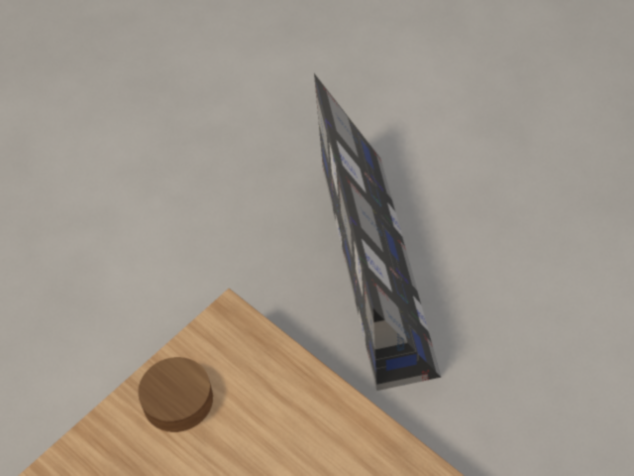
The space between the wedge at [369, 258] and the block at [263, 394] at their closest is 2 cm.
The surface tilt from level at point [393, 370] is 90 deg.
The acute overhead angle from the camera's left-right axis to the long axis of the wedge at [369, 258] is 79 deg.
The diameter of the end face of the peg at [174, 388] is 3 cm.
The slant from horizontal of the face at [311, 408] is 0 deg.
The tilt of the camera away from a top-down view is 34 deg.
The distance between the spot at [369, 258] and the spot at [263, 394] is 9 cm.
